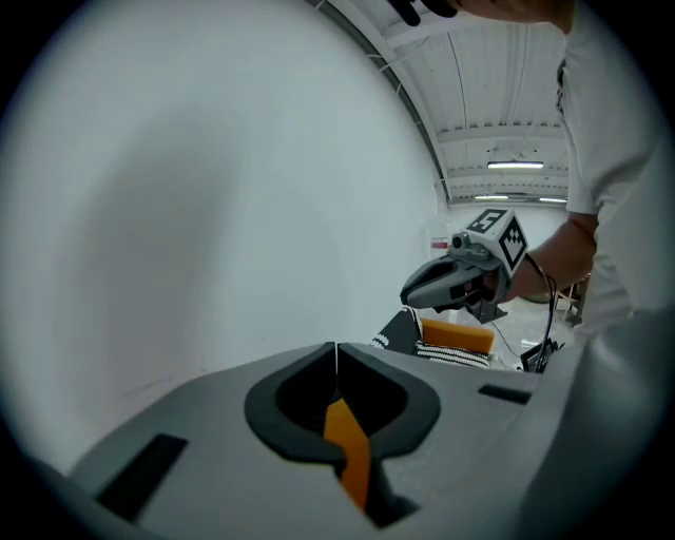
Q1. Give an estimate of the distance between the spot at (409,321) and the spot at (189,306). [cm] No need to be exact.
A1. Somewhere around 121 centimetres.

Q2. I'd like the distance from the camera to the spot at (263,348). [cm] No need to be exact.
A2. About 36 centimetres from the camera.

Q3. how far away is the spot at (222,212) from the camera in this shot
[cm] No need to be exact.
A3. It's about 28 centimetres away.

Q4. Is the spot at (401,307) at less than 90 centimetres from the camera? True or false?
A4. False.

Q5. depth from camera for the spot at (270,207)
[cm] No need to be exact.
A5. About 36 centimetres from the camera.

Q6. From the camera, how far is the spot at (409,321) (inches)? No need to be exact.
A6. The camera is 42 inches from the spot at (409,321).

